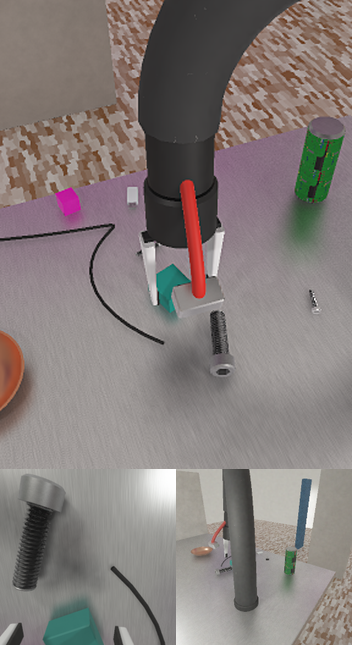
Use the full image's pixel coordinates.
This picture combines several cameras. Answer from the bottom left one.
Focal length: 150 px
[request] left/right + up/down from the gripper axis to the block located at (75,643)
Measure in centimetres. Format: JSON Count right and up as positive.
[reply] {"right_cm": 0.4, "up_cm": -2.7}
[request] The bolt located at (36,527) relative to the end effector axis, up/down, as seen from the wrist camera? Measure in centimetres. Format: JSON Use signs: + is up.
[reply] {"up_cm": 6.8}
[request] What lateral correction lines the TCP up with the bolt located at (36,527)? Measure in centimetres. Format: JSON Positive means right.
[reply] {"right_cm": -2.4}
